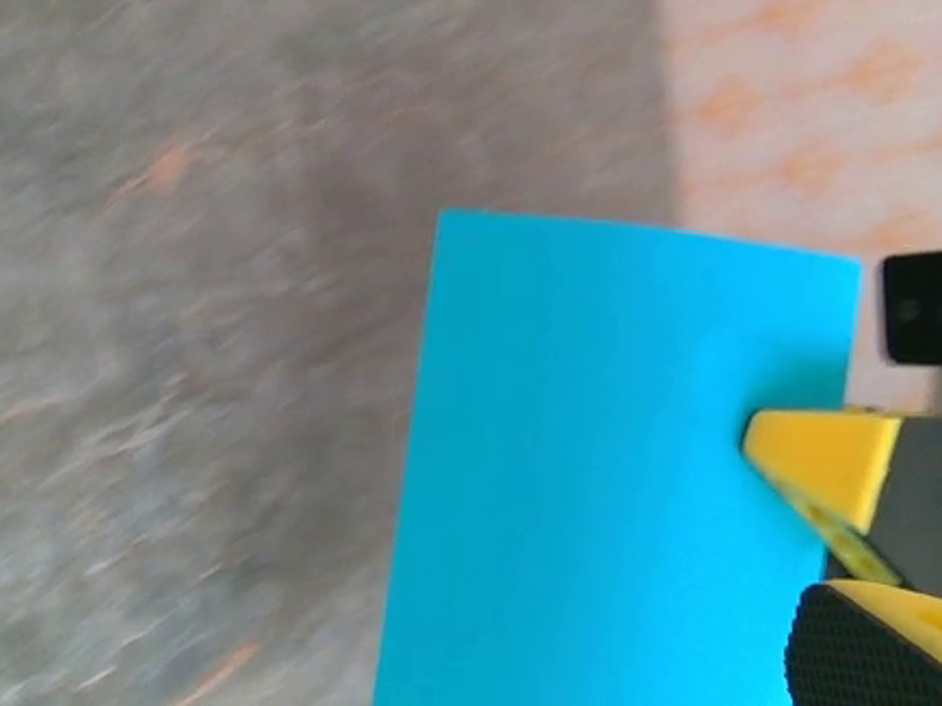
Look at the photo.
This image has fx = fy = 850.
Tool tip moves 0.19 metres along its heading. Still short of the blue paper at pixel [600, 570] afterwards?
no

From the wrist camera, does the blue paper at pixel [600, 570] show up left or right of the gripper? Reply in plain English.
Right!

